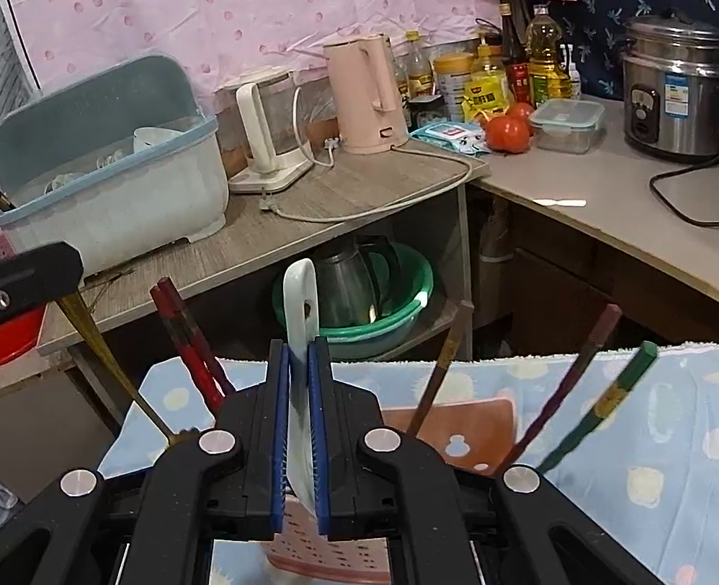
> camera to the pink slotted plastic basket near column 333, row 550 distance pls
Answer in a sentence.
The distance from the camera to the pink slotted plastic basket near column 333, row 550 comes out to 10.3 in.
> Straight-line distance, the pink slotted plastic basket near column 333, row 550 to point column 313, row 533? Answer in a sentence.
The distance separating the pink slotted plastic basket near column 333, row 550 and point column 313, row 533 is roughly 1.1 in.
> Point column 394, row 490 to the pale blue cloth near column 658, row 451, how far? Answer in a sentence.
Taking depth into account, point column 394, row 490 and the pale blue cloth near column 658, row 451 are 13.9 in apart.
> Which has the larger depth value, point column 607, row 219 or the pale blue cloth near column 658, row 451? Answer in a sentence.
As for point column 607, row 219 and the pale blue cloth near column 658, row 451, the farther away is point column 607, row 219.
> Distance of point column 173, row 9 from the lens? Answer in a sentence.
The camera is separated from point column 173, row 9 by 26.9 in.
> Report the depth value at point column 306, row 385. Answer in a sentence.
Point column 306, row 385 appears at a camera distance of 4.6 in.
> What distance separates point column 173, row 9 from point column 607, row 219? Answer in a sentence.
A string stretched from point column 173, row 9 to point column 607, row 219 would measure 33.6 in.
